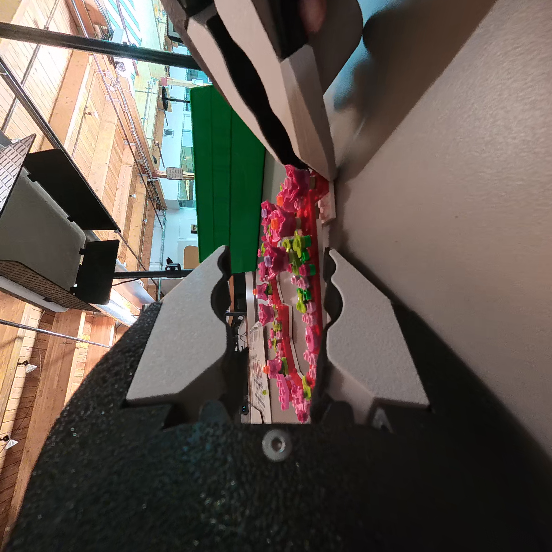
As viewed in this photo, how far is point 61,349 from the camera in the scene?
381.4 cm

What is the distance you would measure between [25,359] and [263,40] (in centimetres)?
486.6

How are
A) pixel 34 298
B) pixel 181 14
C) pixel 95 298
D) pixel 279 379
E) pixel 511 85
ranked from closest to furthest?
1. pixel 511 85
2. pixel 181 14
3. pixel 279 379
4. pixel 34 298
5. pixel 95 298

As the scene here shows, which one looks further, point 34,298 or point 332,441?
point 34,298

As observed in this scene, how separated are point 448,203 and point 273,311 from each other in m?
0.19

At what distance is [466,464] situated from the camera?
0.05 meters

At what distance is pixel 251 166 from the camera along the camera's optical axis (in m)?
0.37

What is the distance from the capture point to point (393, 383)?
0.07 meters

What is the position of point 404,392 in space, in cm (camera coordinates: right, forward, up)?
(3.3, 6.4, -3.0)

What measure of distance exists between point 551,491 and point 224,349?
0.08m

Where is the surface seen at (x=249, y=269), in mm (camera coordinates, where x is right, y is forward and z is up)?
(-49, 460, 13)

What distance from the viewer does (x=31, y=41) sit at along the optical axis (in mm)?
990

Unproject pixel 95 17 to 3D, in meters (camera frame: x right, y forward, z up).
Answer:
(-3.261, 4.386, 4.671)

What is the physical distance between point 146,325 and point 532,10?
12.9 centimetres

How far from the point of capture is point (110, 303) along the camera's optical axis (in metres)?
4.23

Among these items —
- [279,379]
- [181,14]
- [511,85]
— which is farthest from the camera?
[279,379]

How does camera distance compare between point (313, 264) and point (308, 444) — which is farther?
point (313, 264)

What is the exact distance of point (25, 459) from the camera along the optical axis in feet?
10.78

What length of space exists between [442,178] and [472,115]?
17 millimetres

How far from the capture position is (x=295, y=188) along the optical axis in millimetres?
147

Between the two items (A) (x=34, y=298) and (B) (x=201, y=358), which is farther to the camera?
(A) (x=34, y=298)

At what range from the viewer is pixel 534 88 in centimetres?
5.5

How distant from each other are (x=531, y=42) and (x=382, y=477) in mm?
98
